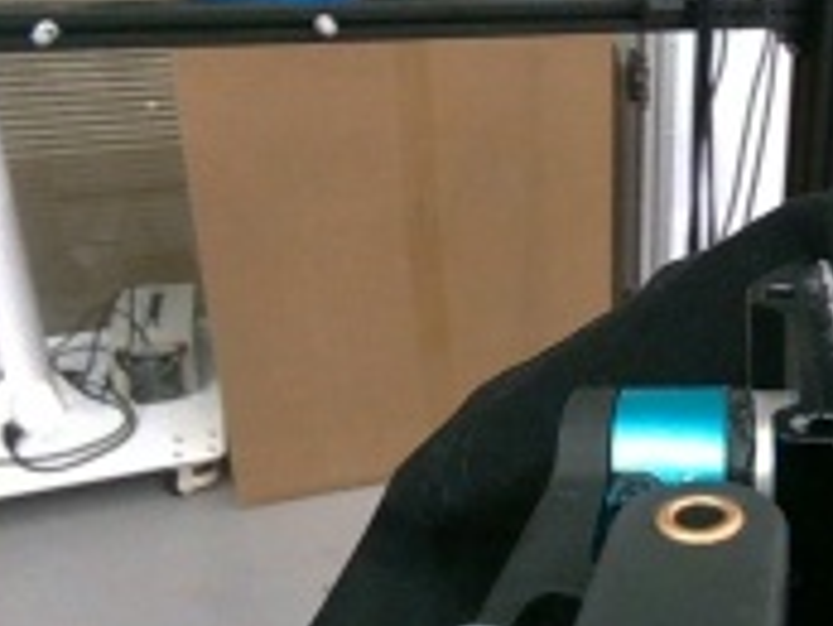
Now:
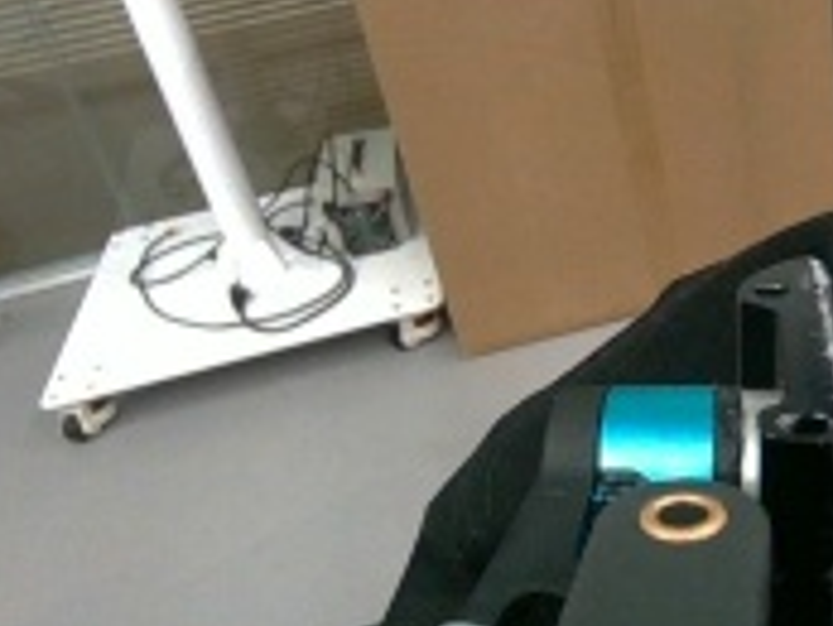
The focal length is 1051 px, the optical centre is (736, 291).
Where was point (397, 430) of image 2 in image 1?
[164, 573]
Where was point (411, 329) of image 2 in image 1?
[189, 477]
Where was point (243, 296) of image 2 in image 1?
[16, 434]
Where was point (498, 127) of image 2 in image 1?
[303, 298]
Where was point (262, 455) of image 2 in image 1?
[18, 591]
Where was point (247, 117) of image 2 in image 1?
[45, 261]
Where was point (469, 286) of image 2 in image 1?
[254, 439]
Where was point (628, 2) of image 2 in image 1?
[435, 203]
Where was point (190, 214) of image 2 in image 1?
out of view
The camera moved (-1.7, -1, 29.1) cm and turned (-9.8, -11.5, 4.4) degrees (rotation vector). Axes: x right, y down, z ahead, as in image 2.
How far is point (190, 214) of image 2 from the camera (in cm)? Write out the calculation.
In image 1: out of view, so can't triangulate
Depth by eye ≈ 231.9 cm
